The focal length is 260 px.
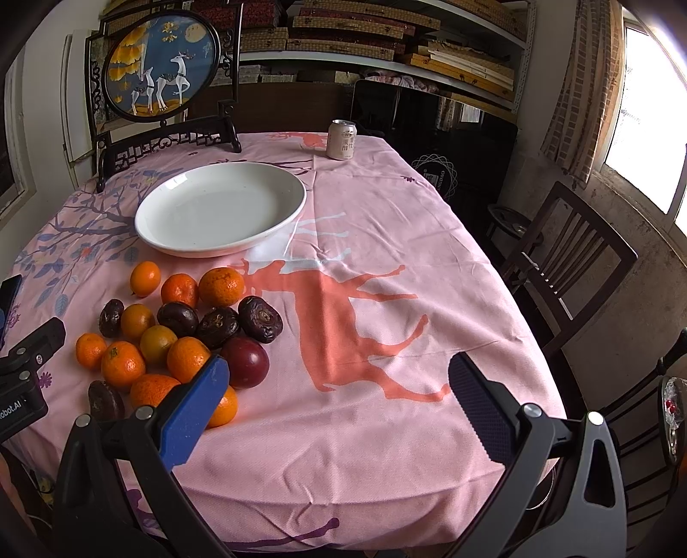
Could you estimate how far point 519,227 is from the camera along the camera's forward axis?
3.704 feet

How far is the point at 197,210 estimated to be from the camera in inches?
13.72

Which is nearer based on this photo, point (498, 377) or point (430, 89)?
point (498, 377)

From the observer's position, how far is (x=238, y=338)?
18.8 cm

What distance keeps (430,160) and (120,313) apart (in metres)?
1.39

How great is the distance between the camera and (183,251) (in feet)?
0.80

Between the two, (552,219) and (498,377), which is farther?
(552,219)

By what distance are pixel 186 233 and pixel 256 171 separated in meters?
0.18

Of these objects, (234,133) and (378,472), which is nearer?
(378,472)

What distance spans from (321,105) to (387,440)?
133.0 centimetres

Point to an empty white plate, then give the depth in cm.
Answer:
(221, 208), 35.7 cm

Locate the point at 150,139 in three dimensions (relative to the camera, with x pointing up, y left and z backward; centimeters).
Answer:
(35.1, 47.0, -46.1)

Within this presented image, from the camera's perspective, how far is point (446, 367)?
8.60 inches

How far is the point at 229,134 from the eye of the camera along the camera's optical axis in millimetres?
551

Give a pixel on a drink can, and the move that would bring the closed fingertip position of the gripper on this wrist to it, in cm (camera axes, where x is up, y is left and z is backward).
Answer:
(342, 140), offset (34.8, -0.4, -40.1)

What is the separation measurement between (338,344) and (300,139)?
0.64 metres

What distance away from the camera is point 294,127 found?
1132 millimetres

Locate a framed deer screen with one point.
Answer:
[160,62]

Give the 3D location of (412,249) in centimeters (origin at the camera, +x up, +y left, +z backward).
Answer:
(4.1, -9.7, -34.1)

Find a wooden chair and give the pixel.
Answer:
(571, 262)

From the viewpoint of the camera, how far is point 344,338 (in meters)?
0.23
